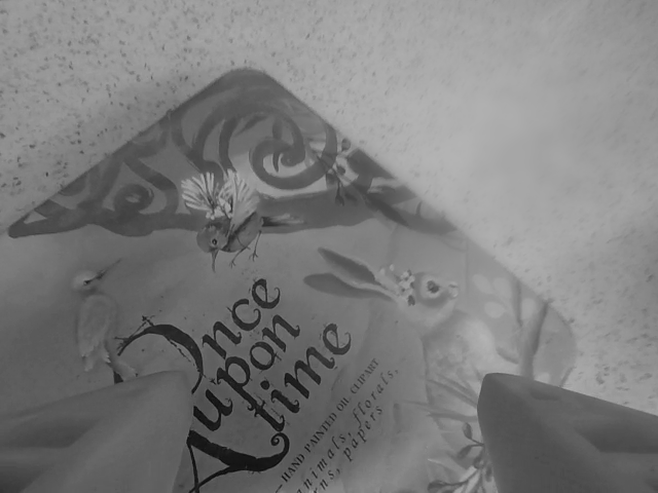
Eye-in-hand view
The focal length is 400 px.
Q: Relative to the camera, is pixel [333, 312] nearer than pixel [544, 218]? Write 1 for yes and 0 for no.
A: 1
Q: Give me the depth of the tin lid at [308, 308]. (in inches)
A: 5.4
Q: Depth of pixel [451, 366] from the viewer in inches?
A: 5.4
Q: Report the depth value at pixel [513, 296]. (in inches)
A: 5.9
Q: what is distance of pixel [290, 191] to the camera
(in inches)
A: 5.9
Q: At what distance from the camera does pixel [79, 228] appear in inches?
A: 5.3
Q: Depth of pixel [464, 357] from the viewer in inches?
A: 5.5
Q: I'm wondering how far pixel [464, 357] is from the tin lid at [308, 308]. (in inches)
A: 2.2
